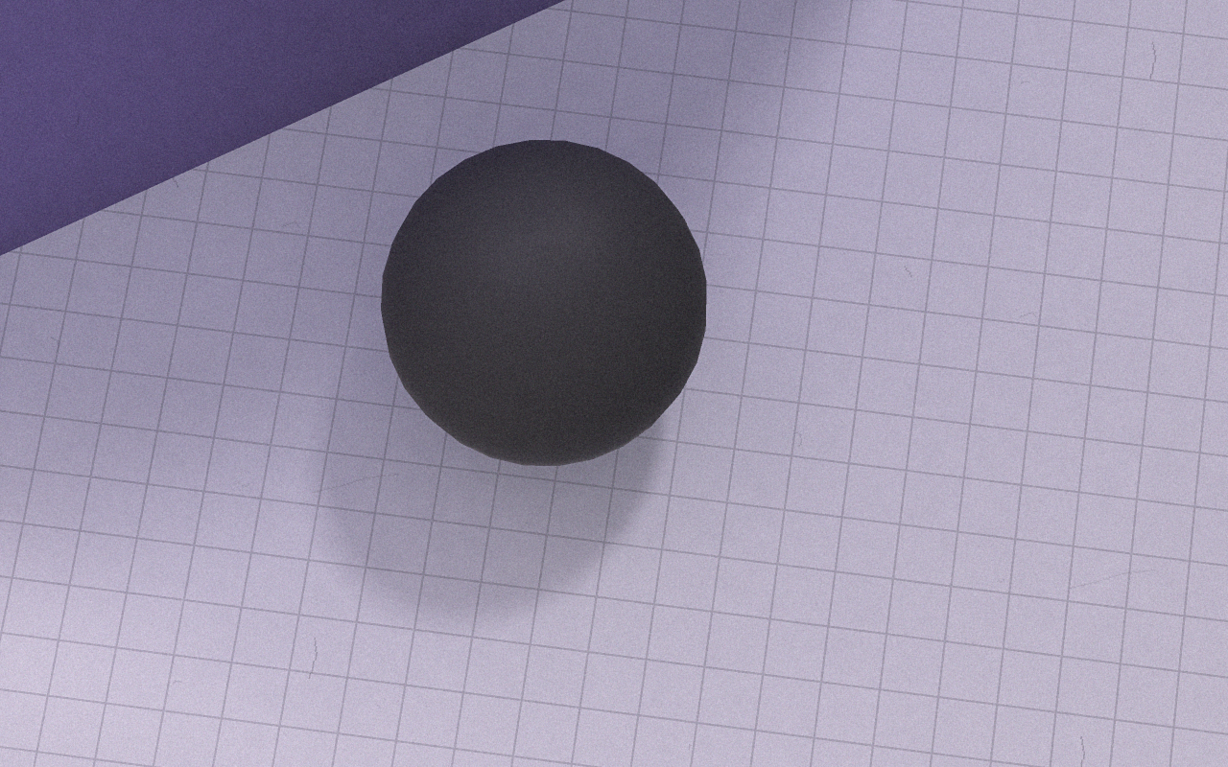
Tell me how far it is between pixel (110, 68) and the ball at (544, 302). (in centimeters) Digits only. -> 10.3
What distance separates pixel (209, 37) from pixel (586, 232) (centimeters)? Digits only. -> 9.2
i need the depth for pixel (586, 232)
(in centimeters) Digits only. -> 84.3
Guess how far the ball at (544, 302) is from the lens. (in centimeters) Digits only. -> 83.9
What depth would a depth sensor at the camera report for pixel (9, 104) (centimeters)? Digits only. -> 85.6
